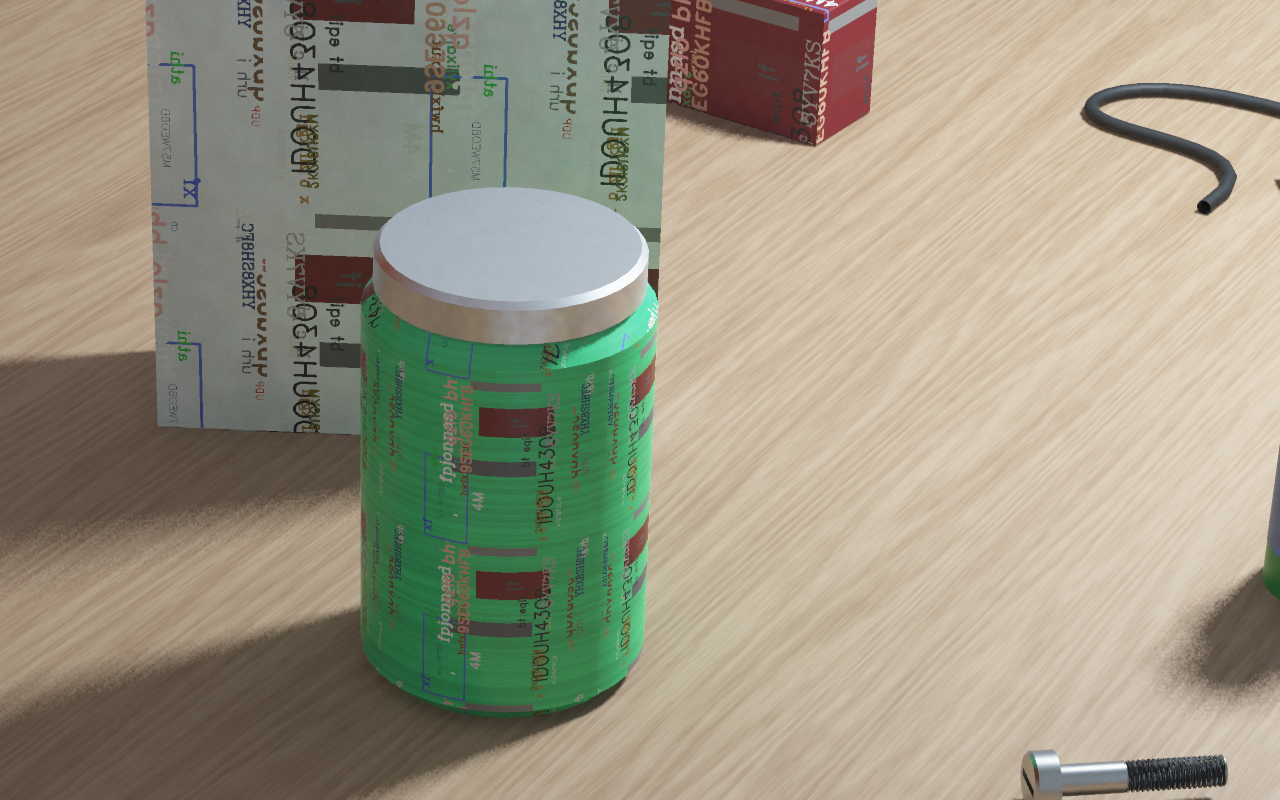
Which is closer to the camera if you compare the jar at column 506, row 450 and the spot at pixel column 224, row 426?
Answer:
In the depth comparison of the jar at column 506, row 450 and the spot at pixel column 224, row 426, the closer one is the jar at column 506, row 450.
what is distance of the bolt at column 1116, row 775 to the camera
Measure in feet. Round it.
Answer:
The camera sees the bolt at column 1116, row 775 at a depth of 4 feet.
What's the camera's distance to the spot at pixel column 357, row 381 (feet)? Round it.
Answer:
The z-distance from the camera to the spot at pixel column 357, row 381 is 4 feet.
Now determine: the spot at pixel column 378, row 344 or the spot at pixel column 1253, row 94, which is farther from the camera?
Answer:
Between the spot at pixel column 378, row 344 and the spot at pixel column 1253, row 94, the object deeper in the scene is the spot at pixel column 1253, row 94.
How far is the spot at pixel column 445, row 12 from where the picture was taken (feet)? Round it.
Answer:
In this image, the depth of the spot at pixel column 445, row 12 is roughly 4 feet.
